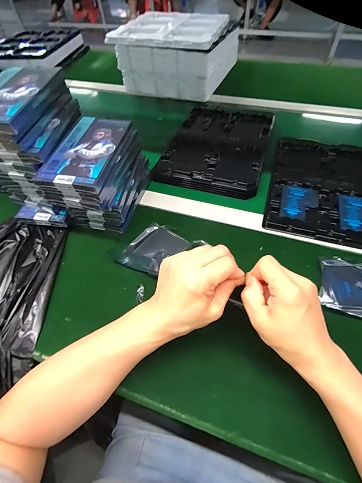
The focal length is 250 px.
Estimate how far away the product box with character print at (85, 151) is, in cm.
39.8
